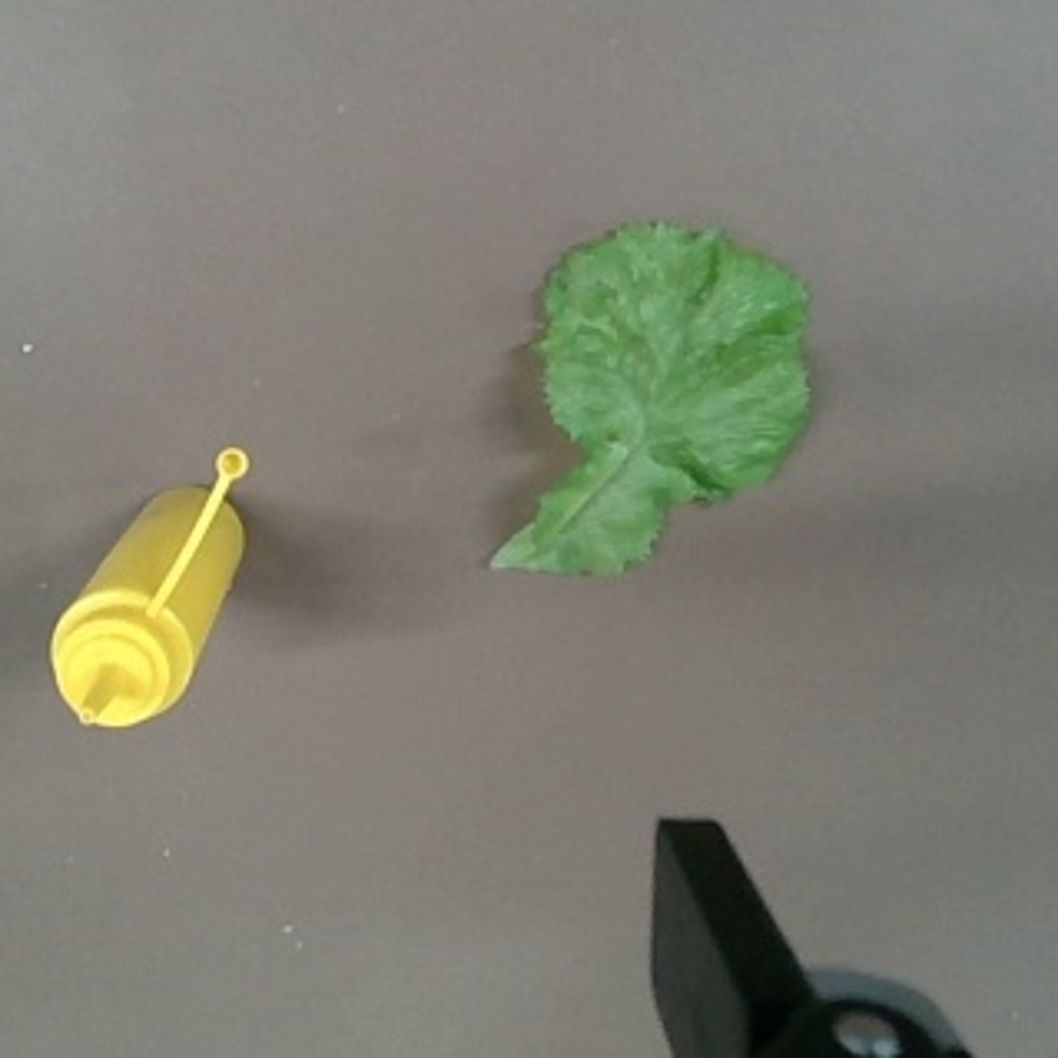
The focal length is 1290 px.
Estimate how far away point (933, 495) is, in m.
0.550
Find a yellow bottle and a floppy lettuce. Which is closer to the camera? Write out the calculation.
Yellow bottle: at (134, 631), depth: about 41.6 cm
Floppy lettuce: at (671, 349), depth: about 53.6 cm
Comparison: 41.6 < 53.6
Answer: yellow bottle
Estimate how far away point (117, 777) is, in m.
0.587
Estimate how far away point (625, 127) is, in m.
0.528
